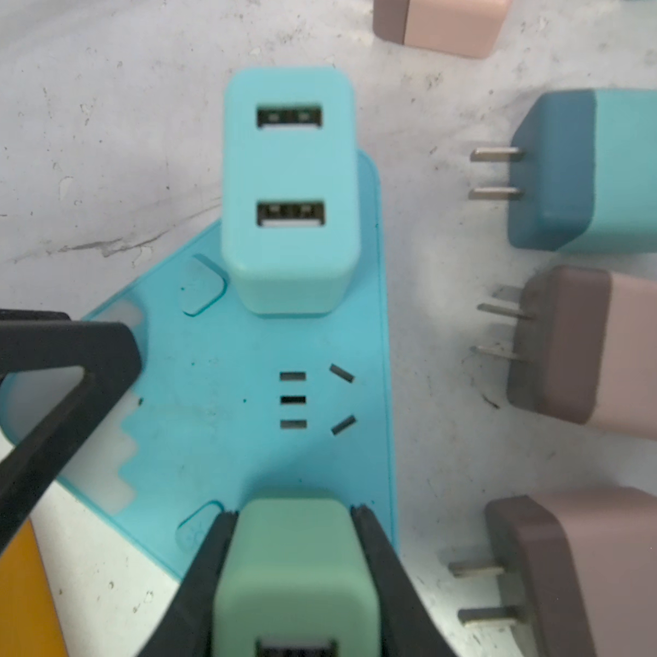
Question: When handing tools across in bottom-to-top image order, which of the turquoise charger or the green plug passes over first?
(a) the turquoise charger
(b) the green plug
Answer: (b)

Question: Does the turquoise power strip appear somewhere other than right of the photo's centre?
(a) yes
(b) no
Answer: (a)

Question: Someone says the turquoise power strip is farther from the camera than the green plug. Are they right?
(a) no
(b) yes
Answer: (b)

Question: Tapping the turquoise power strip on its right edge sends it which way, toward the centre or away from the centre of the image?
(a) toward the centre
(b) away from the centre
Answer: (b)

Question: If the green plug gets picked up only if it is not closer to the camera than the turquoise power strip, does the green plug get picked up?
(a) no
(b) yes
Answer: (a)

